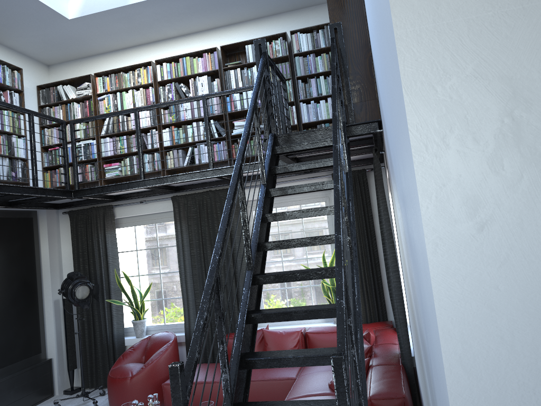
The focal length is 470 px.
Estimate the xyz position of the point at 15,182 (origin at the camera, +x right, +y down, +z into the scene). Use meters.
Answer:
(-3.02, -0.02, 5.53)

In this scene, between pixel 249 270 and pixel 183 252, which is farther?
pixel 183 252

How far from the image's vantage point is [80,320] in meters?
5.64

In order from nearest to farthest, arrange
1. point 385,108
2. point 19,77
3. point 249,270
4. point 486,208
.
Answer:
point 486,208, point 385,108, point 249,270, point 19,77

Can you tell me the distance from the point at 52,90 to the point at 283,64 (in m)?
3.24

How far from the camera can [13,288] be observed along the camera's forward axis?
5757mm

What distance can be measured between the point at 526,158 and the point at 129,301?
5877mm

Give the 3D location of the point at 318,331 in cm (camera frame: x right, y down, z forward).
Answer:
(54, 165, 526)

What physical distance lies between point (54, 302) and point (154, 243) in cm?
152

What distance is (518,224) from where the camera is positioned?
98cm

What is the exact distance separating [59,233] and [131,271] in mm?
1161

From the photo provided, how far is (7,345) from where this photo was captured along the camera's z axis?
5.55 m

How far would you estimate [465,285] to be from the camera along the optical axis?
1.00 meters

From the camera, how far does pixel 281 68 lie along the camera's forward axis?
5672mm

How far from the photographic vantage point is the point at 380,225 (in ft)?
13.0

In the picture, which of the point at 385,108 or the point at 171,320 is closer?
the point at 385,108

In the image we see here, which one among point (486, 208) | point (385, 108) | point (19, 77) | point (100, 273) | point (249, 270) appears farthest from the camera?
point (100, 273)

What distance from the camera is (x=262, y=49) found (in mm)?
3844

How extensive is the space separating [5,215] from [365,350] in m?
4.56

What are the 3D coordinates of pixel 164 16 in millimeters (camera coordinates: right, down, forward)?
(-1303, -2050, 5730)

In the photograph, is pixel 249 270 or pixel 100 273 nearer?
pixel 249 270

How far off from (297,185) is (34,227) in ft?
15.0

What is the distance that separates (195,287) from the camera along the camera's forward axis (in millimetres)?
5875
